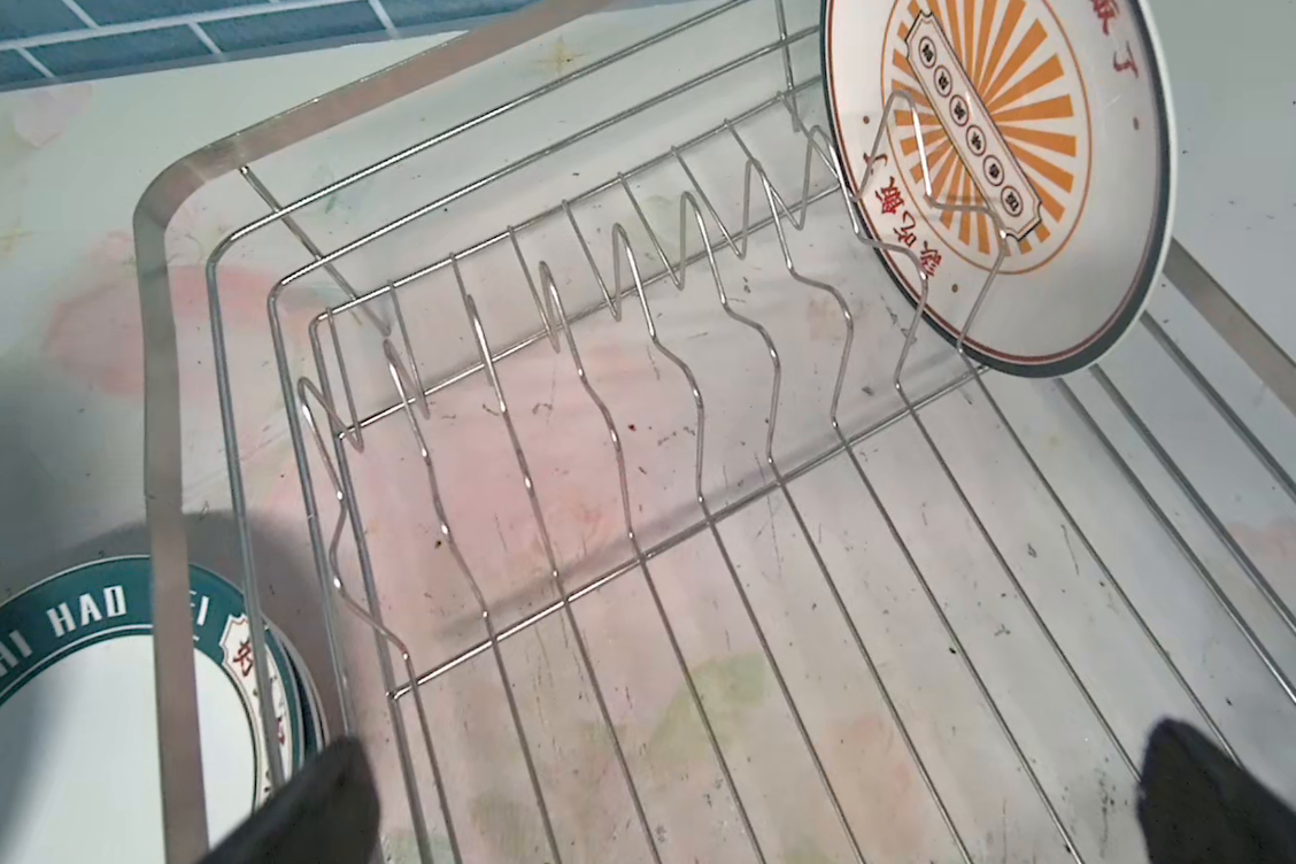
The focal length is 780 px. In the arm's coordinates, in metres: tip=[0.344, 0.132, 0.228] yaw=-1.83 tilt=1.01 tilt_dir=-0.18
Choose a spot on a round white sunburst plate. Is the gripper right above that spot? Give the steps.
Round white sunburst plate: pixel (994, 71)
Going straight down, the gripper lands at: (818, 802)
Gap right in the picture ≈ 0.077 m
Gap up in the picture ≈ 0.200 m
Picture right, in the arm's axes = (cos(yaw), sin(yaw)) = (cos(-1.83), sin(-1.83)) = (-0.256, -0.967)
Picture up, in the arm's axes = (-sin(yaw), cos(yaw)) = (0.967, -0.256)
Move = gap right × picture right + gap up × picture up = 0.077 × (-0.256, -0.967) + 0.200 × (0.967, -0.256) = (0.174, -0.126) m
Target = tip + move = (0.344, 0.132) + (0.174, -0.126) = (0.518, 0.006) m
Length of the move = √(0.174² + (-0.126)²) = 0.215 m
Lined up (within 0.02 m)? 0.215 ≥ 0.02, so no
